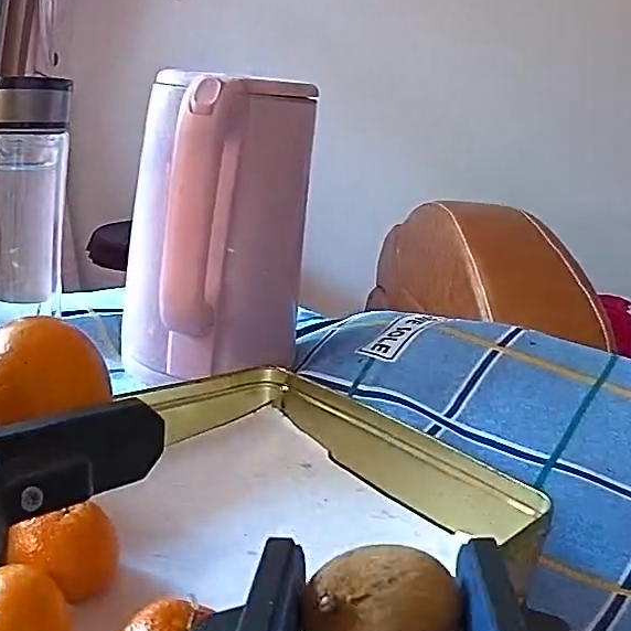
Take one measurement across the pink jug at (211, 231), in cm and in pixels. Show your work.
True size: about 12.5 cm
Opposite edges: (133, 224), (302, 240)
Size in pixels = sqrt((302 - 133)^2 + (240 - 224)^2) = 170 px
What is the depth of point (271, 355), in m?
0.51
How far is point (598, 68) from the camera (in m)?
2.33
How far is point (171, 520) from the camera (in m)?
0.31
